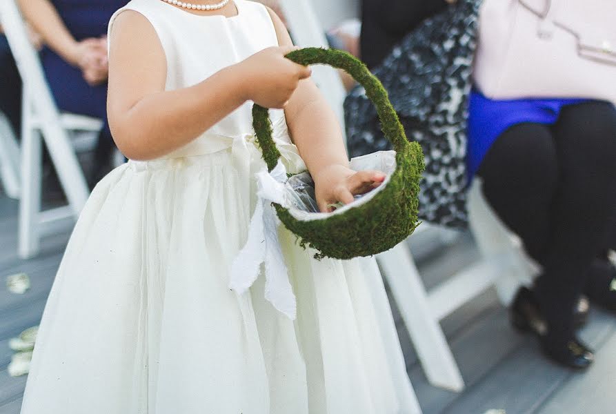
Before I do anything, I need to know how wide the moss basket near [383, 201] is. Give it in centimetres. About 17.6 centimetres
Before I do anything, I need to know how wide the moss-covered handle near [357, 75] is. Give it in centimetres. About 16.1 centimetres
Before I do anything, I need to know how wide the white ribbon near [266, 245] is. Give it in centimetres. About 4.4 centimetres
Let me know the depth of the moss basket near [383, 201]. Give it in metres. About 0.890 metres
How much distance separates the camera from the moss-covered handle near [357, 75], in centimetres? About 94.7 centimetres
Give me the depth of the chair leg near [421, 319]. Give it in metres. About 1.628 metres
